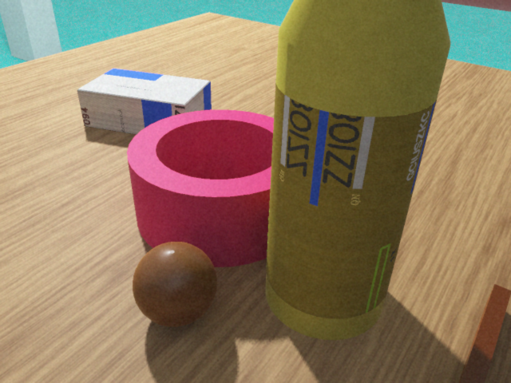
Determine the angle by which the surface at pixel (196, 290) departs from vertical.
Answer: About 27 deg
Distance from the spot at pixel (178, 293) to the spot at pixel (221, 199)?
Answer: About 54 mm
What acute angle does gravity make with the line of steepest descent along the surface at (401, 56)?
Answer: About 24 deg
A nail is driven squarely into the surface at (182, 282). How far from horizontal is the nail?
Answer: About 42 deg
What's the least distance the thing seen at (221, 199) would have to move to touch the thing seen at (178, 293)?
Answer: About 15 mm
